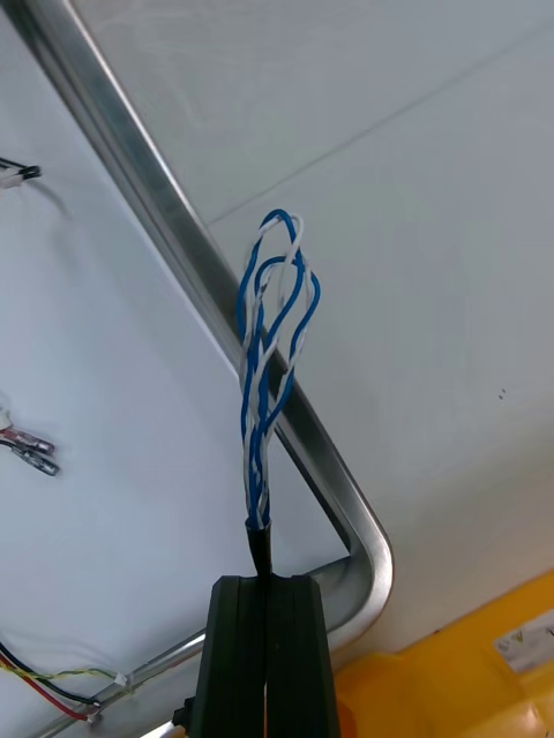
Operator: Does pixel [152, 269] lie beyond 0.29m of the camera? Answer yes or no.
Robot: No
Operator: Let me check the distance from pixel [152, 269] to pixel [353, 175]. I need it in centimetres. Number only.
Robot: 10.1
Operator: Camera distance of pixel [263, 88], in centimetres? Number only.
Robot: 19.9
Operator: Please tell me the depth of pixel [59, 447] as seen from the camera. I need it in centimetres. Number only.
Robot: 21.3
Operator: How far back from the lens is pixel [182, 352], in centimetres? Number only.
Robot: 21.0
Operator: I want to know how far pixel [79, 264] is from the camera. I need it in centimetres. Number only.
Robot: 20.2
